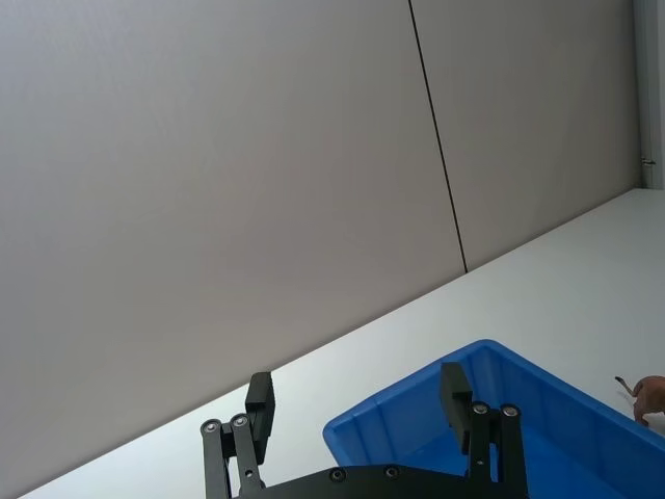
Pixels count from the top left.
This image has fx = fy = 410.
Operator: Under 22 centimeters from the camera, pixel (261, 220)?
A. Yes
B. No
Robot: B.
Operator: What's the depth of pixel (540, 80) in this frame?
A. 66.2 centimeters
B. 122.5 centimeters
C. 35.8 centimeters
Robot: A.
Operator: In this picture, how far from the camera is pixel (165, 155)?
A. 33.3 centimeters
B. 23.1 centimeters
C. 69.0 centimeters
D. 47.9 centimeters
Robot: D.
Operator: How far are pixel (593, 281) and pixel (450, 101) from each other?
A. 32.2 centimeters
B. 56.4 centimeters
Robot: A.
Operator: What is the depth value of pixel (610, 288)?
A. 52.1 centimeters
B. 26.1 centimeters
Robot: A.
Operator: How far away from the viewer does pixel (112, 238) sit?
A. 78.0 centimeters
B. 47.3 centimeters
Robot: B.
